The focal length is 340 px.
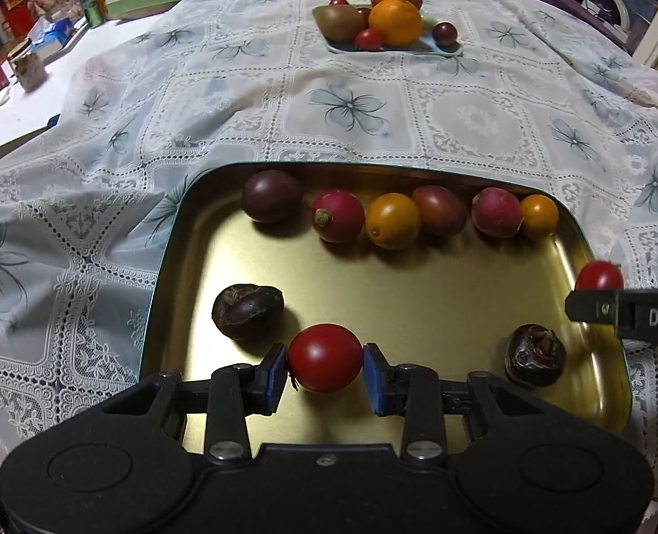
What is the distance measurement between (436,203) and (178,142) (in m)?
0.223

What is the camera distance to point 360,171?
232 mm

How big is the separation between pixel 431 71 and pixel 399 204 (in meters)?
0.239

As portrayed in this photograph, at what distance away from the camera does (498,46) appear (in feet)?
1.247

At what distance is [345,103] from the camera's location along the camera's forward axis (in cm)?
29.5

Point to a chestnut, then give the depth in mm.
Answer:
(248, 311), 174 mm

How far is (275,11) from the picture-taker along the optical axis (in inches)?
15.23

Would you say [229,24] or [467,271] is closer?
[467,271]

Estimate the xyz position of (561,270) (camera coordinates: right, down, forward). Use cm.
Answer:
(19.7, 0.2, 23.5)

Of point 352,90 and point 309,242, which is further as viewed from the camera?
point 352,90

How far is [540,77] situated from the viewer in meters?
0.351

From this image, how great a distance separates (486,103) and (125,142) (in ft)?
1.291

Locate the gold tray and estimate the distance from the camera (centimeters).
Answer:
(436, 304), 21.9 centimeters

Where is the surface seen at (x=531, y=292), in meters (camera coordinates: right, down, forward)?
(0.157, 0.019, 0.226)

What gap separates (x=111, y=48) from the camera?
423 mm

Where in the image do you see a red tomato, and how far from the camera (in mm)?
(325, 358), 138 mm

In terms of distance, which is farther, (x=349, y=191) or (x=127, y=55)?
(x=127, y=55)

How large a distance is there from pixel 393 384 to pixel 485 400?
3.4 centimetres

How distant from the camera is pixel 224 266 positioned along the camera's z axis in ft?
0.727

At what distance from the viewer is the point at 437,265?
23.1cm
